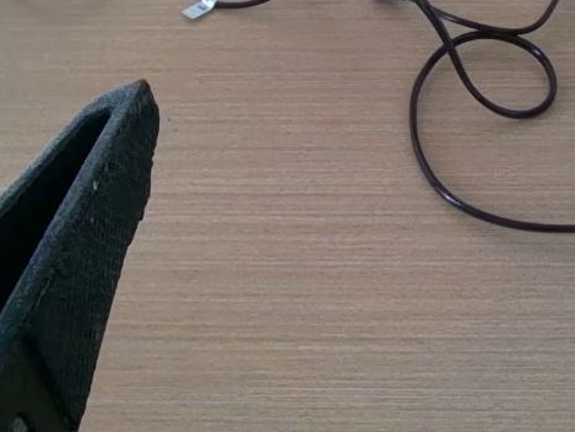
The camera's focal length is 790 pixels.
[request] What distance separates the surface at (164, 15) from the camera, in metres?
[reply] ~0.424 m.
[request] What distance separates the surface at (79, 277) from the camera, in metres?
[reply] ~0.094 m.
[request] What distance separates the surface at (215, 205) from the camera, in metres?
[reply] ~0.342 m.
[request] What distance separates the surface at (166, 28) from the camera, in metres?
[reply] ~0.416 m.
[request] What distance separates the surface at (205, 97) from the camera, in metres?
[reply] ~0.382 m.
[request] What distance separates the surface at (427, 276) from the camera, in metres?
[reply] ~0.306 m.
